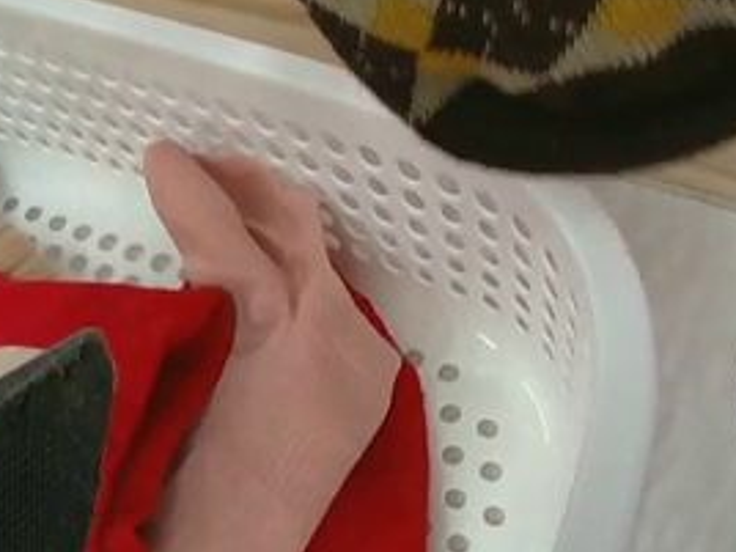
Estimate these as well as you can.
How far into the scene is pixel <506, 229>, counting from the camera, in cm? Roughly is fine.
26
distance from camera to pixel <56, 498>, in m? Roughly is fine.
0.13
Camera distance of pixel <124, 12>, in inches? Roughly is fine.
12
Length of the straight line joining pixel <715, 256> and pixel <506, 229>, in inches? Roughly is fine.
3
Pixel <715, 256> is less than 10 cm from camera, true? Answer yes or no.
no
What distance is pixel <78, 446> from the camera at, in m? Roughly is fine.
0.14
